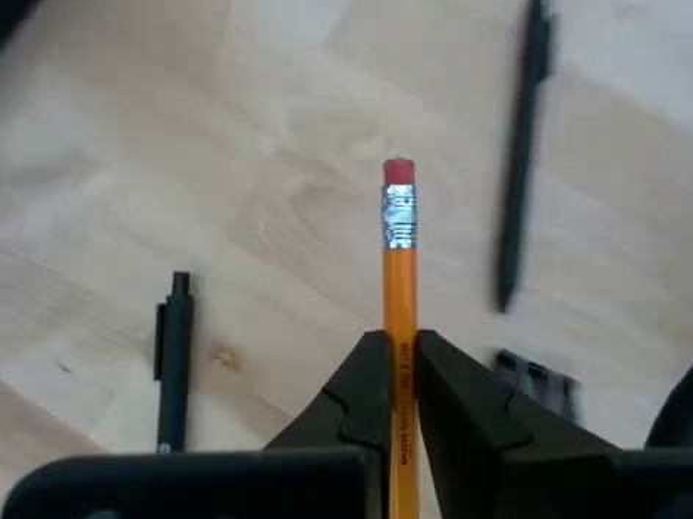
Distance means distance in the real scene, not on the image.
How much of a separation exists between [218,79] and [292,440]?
197 mm

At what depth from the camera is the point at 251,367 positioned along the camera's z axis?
194 mm

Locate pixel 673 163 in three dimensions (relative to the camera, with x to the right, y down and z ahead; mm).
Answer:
(144, -42, 205)

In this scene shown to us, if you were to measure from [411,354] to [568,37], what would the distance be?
19.4cm

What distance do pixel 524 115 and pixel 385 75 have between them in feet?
0.212

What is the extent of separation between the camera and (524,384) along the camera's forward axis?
0.184 m

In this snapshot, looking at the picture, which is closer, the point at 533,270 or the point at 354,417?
the point at 354,417

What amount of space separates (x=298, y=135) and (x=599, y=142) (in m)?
0.134

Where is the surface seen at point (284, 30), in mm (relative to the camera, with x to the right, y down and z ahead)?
(-29, -107, 222)

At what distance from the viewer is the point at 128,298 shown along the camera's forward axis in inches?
7.91

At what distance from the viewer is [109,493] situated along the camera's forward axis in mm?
36

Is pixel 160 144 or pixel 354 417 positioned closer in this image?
pixel 354 417

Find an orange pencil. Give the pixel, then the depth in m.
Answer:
[395,260], 0.099 m

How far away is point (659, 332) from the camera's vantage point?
0.193 meters

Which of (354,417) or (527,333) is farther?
(527,333)

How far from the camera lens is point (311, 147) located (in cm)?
21.1

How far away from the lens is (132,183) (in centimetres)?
21.0

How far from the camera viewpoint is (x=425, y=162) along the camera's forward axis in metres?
0.208
